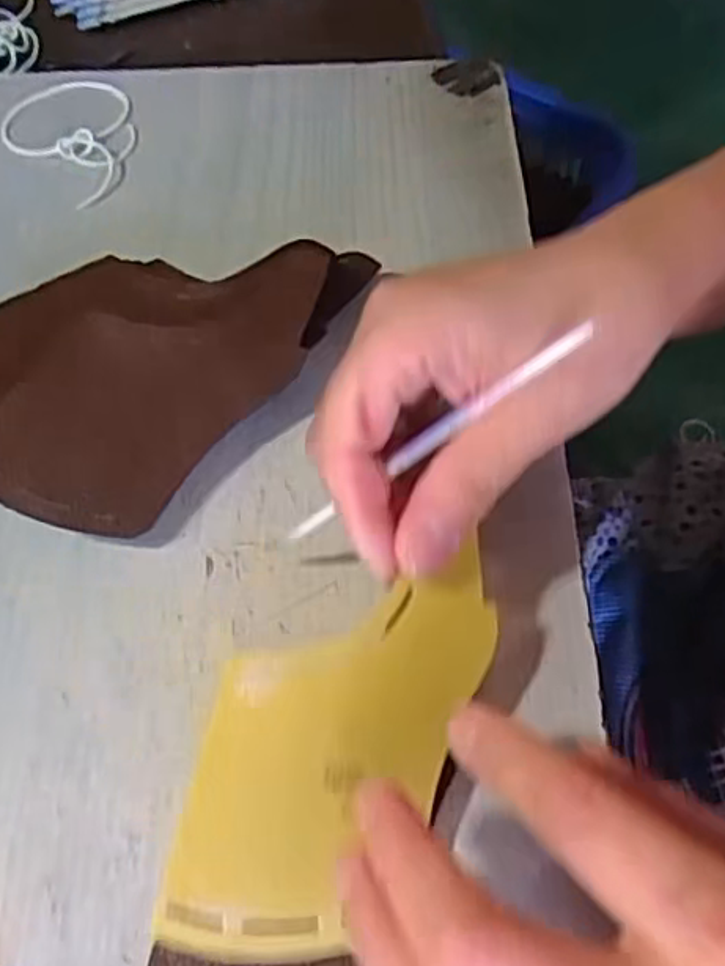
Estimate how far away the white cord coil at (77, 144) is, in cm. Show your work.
Endpoints: (17, 102), (119, 187)
Physical span ≈ 6.3 cm
Apparent span = sqrt((119 - 17)^2 + (187 - 102)^2) = 133 px
Focal length ≈ 900 px
Distance = focal length * physical span / apparent span = 900 * 6.3 / 133 = 42.6 cm
